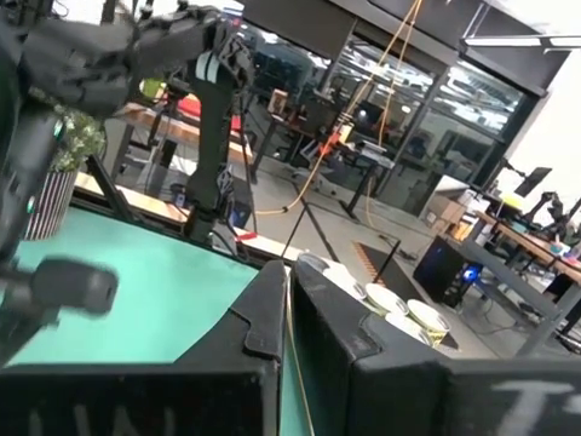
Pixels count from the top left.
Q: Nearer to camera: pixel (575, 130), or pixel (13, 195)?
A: Pixel (13, 195).
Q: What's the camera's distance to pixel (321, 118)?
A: 178.9 inches.
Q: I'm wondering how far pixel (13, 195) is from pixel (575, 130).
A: 215.8 inches.
